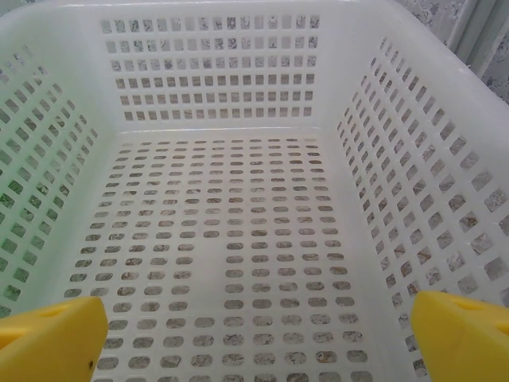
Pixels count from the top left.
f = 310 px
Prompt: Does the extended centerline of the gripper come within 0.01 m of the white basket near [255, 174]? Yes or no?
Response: no

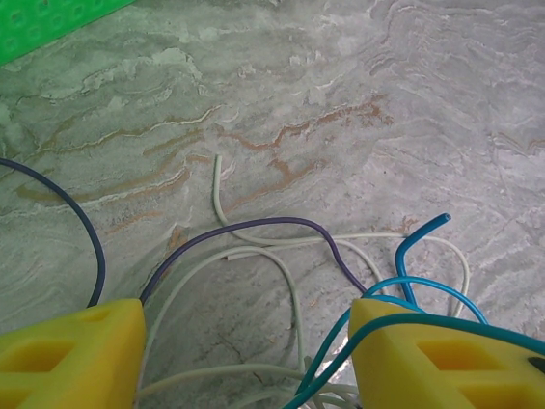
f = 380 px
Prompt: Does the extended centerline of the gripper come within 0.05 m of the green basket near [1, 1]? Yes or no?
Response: no

